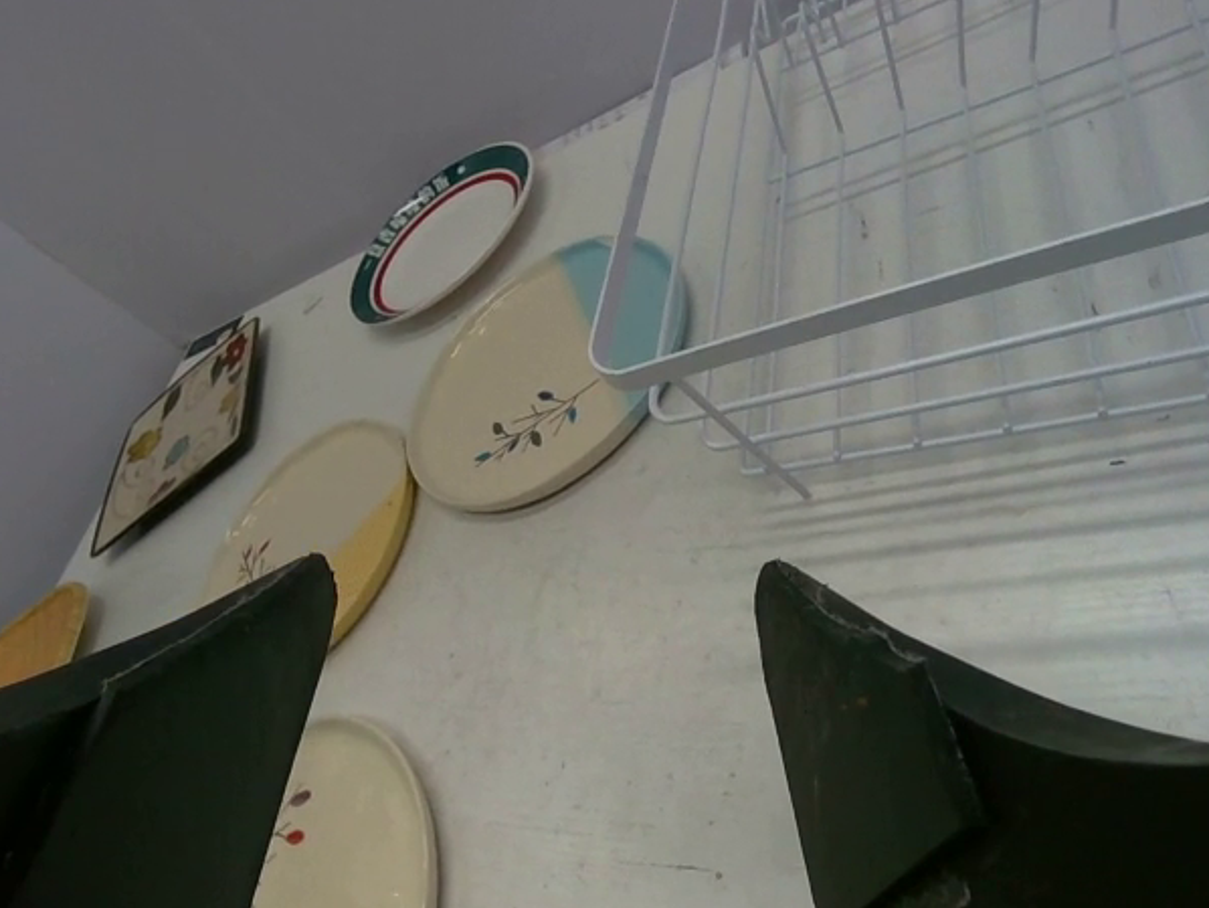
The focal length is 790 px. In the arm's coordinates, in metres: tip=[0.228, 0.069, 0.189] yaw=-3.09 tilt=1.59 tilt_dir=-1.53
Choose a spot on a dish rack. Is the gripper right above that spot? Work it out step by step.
Dish rack: pixel (937, 203)
Where the gripper would land: (860, 826)
Offset right in the image ≈ 0.106 m
Offset up in the image ≈ 0.275 m
Image right, in the arm's axes = (cos(yaw), sin(yaw)) = (cos(-3.09), sin(-3.09)) = (-0.999, -0.052)
Image up, in the arm's axes = (-sin(yaw), cos(yaw)) = (0.052, -0.999)
Move = offset right × image right + offset up × image up = 0.106 × (-0.999, -0.052) + 0.275 × (0.052, -0.999) = (-0.092, -0.280) m
Target = tip + move = (0.228, 0.069) + (-0.092, -0.280) = (0.136, -0.211) m
Length of the move = √((-0.092)² + (-0.280)²) = 0.295 m
Lined up (within 0.02 m)? 0.295 ≥ 0.02, so no
